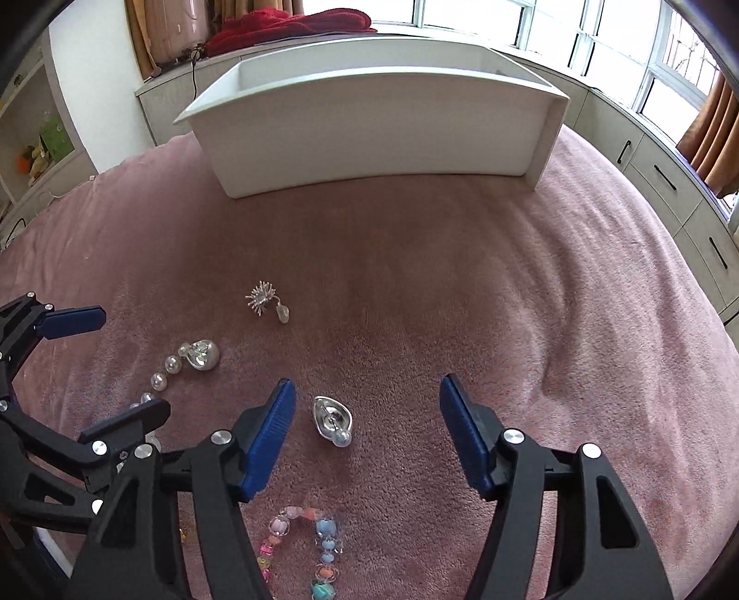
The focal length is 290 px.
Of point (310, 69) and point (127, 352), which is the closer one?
point (127, 352)

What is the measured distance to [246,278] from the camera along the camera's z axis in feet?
0.580

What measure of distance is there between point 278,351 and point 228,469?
92mm

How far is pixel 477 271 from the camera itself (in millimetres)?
171

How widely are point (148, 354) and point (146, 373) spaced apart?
1.4 centimetres

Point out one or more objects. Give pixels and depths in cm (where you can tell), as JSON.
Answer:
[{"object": "colourful bead bracelet", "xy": [305, 545]}, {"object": "small silver shell earring", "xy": [333, 420], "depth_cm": 13.2}]

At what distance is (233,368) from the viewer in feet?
0.482

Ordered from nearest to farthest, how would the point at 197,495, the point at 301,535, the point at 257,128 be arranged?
the point at 197,495 → the point at 301,535 → the point at 257,128

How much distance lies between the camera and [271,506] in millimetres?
112

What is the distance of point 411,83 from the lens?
0.140 meters

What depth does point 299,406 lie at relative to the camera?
0.138 m

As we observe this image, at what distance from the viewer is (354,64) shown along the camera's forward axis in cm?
23.2

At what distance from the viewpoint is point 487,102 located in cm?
15.2

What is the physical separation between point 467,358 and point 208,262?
0.611 feet

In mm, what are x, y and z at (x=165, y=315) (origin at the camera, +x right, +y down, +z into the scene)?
(-145, 6, 164)

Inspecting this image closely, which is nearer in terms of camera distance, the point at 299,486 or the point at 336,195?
the point at 299,486

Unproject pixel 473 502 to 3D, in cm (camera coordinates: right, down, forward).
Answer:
(4.9, 9.3, 10.5)

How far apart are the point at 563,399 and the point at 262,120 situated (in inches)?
10.27
